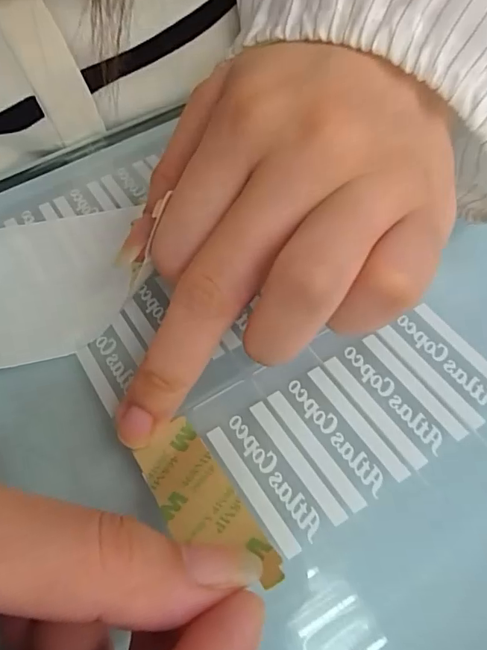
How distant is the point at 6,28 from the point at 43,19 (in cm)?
1.5

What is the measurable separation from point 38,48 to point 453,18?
150 millimetres

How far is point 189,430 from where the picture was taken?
0.461 feet

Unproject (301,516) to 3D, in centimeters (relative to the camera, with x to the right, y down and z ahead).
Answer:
(1.6, 5.3, 12.6)

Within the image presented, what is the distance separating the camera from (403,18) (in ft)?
0.461

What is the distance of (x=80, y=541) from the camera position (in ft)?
0.261

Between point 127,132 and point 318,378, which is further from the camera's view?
point 127,132

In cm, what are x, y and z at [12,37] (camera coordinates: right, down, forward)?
(-9.0, -10.9, 18.7)

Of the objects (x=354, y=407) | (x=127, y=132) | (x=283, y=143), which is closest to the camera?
(x=283, y=143)

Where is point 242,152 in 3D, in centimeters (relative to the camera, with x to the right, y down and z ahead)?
(-0.1, -4.3, 12.4)

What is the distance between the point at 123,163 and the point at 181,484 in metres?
0.148

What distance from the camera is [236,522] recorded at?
111 millimetres

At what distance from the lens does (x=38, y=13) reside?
0.188 meters

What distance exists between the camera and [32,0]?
185mm

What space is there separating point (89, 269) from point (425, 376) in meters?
0.123

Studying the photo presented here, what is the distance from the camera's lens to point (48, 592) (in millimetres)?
76

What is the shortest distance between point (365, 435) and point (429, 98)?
97 mm

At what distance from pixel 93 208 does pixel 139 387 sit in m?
0.097

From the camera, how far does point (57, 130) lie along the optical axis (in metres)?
0.213

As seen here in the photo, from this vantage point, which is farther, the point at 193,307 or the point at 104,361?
the point at 104,361

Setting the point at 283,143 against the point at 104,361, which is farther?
the point at 104,361

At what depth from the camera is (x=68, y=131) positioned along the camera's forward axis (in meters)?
0.216

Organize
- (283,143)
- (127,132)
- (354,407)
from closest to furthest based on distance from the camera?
(283,143), (354,407), (127,132)
